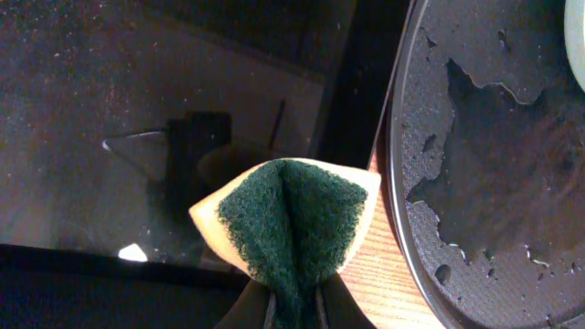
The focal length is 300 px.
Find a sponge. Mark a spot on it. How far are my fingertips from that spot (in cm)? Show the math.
Where the fingertips would meet: at (292, 270), depth ≈ 9.5 cm
Sponge: at (291, 211), depth ≈ 8.6 cm
Forward = object depth - fingertip depth = 8.6 - 9.5 = -0.9 cm
Right of the fingertips ≈ 0.0 cm
Down from the fingertips ≈ -2.0 cm
Total distance = sqrt(forward^2 + right^2 + down^2) = sqrt((-0.9)^2 + 0.0^2 + (-2.0)^2) = 2.2 cm
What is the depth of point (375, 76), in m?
0.14
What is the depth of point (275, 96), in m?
0.16
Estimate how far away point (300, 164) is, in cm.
8.8
